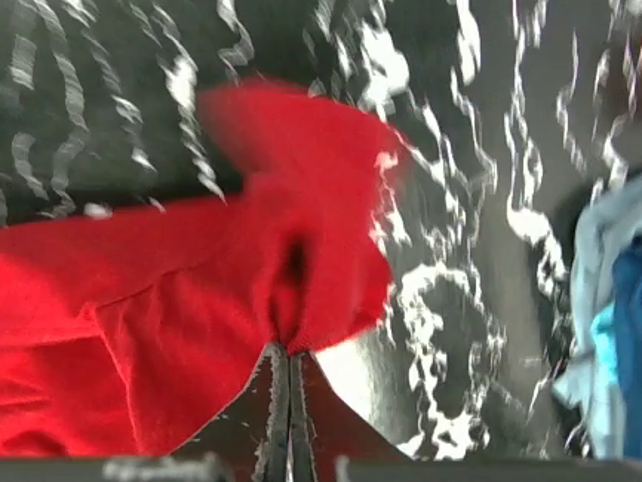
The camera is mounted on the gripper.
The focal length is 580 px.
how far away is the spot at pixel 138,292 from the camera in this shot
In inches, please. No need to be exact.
~13 inches
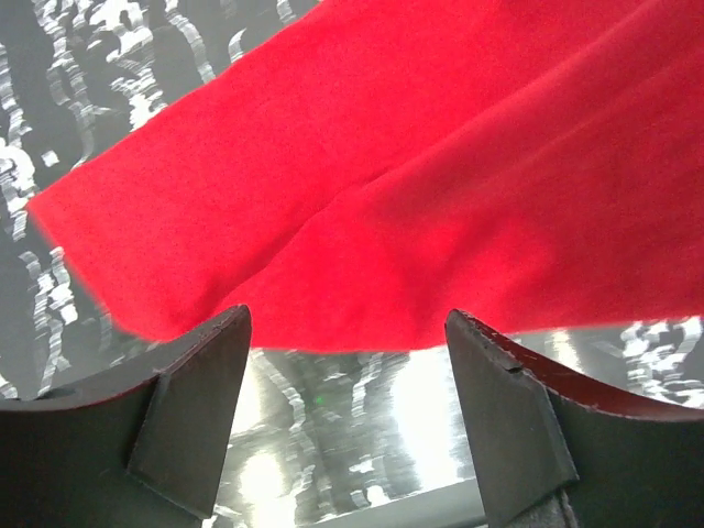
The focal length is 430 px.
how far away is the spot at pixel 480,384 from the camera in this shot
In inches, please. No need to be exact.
~5 inches
